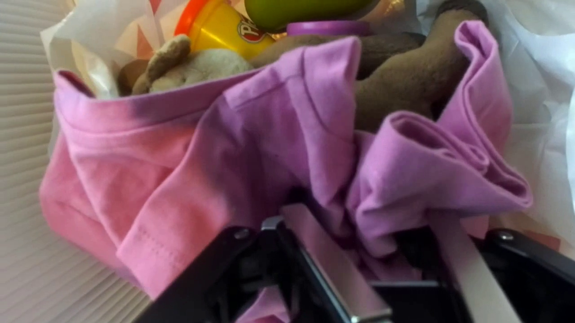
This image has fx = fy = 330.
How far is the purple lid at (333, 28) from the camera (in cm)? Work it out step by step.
Real size ≈ 4.6 cm
Opposite edges: (287, 28), (369, 28)
Apparent size = 369 - 287 = 82 px
Distance = focal length · real size / apparent size = 330 · 4.6 / 82 = 18.5 cm
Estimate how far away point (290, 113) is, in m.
0.116
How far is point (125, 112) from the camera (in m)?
0.119
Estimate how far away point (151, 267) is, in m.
0.135
